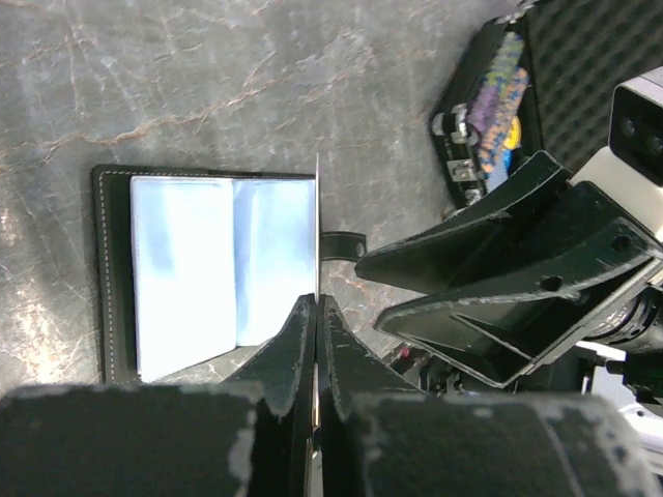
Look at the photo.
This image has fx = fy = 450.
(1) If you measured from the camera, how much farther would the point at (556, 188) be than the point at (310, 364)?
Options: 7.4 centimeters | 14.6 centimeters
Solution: 14.6 centimeters
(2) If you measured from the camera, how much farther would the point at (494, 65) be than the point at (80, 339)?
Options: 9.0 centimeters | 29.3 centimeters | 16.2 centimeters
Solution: 29.3 centimeters
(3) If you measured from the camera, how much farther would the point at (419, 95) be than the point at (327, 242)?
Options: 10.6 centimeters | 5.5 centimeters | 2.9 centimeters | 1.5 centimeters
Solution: 10.6 centimeters
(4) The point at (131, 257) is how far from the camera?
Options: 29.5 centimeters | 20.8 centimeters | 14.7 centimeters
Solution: 20.8 centimeters
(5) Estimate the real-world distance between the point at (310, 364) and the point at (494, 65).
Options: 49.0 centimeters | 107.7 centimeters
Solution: 49.0 centimeters
